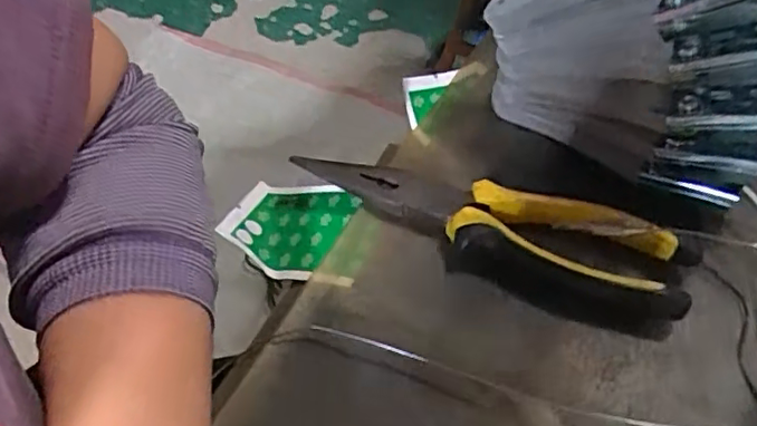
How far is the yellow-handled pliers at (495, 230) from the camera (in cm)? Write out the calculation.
Edge pixels: (288, 160), (676, 268)
Physical size across the line of sight ~ 18.8 cm
Size in pixels = sqrt((676 - 288)**2 + (268 - 160)**2) = 403 px
Focal length ~ 660 px
Depth = focal length * physical size / size in pixels = 660 * 18.8 / 403 = 30.8 cm
